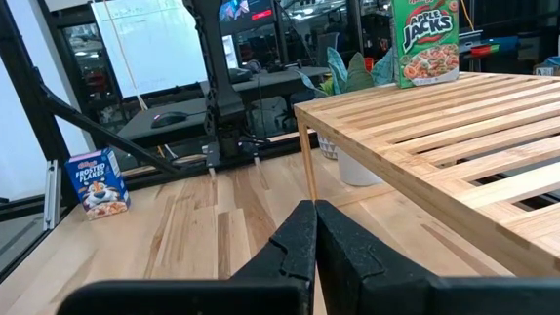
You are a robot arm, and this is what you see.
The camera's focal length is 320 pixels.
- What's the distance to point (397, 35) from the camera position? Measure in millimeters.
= 396
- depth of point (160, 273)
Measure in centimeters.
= 42.0
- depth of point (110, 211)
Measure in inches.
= 24.5
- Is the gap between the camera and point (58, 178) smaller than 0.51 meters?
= no
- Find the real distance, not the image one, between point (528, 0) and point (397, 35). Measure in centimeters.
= 480.3
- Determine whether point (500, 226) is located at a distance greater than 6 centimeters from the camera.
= yes
